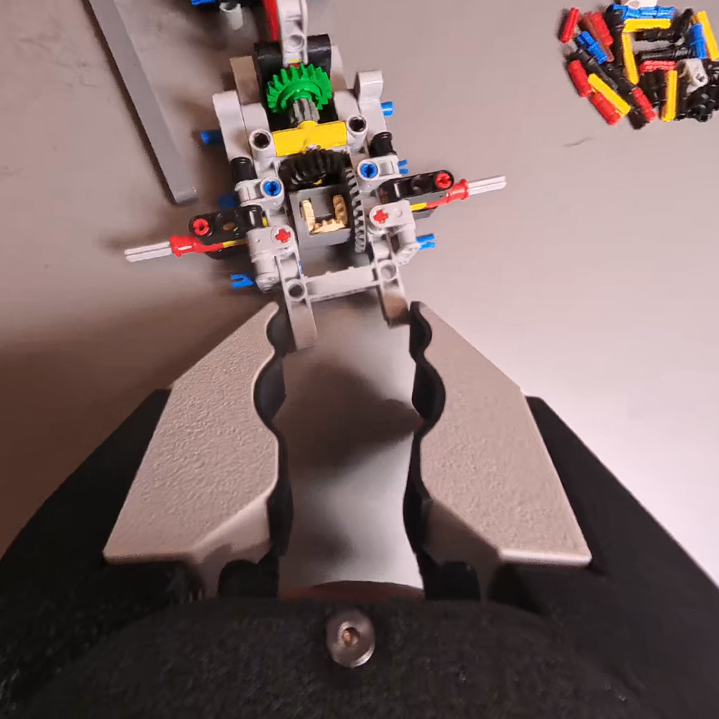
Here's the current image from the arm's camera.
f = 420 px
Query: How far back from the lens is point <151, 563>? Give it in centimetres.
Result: About 6.2 centimetres
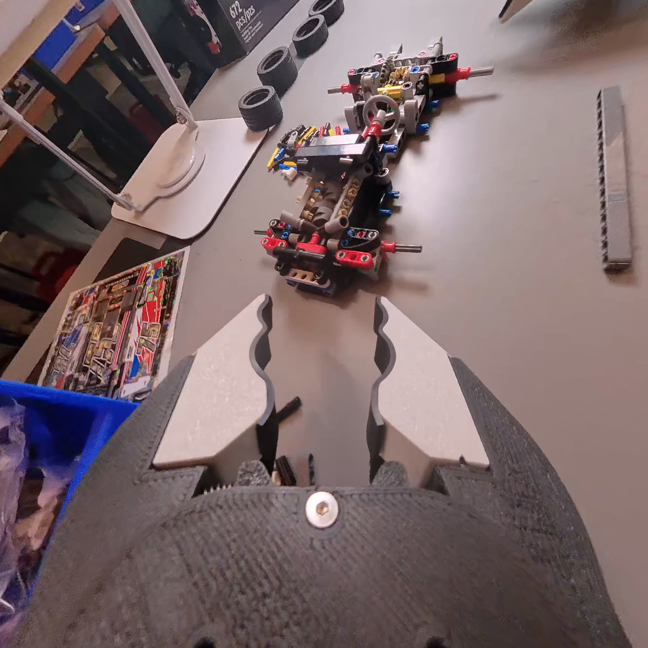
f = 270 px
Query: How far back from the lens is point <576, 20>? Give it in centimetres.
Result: About 19.1 centimetres
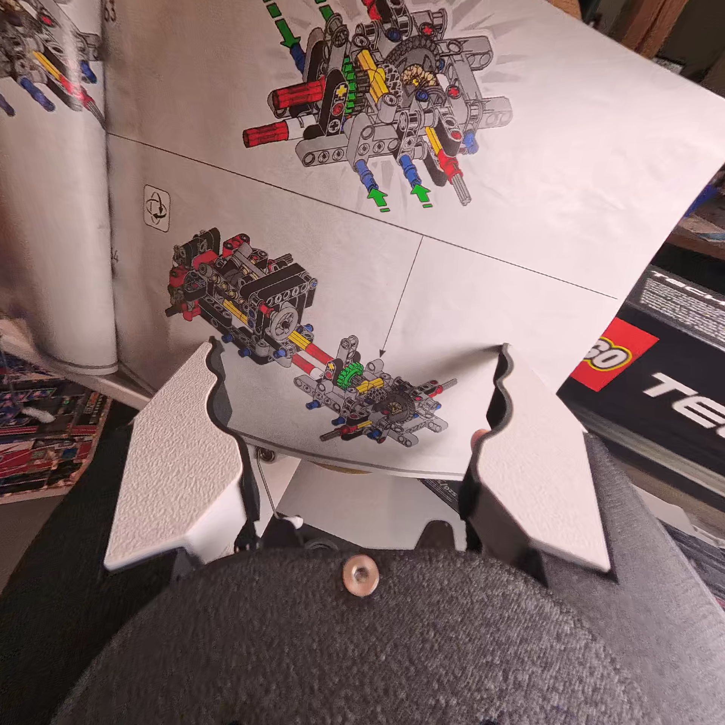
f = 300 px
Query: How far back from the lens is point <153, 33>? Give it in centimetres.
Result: About 11.4 centimetres
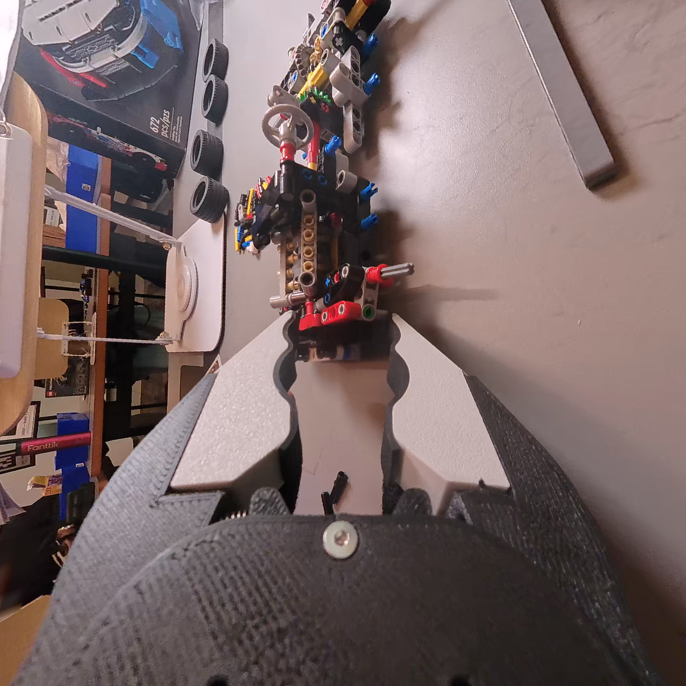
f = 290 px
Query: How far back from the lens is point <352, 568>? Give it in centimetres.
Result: About 4.7 centimetres
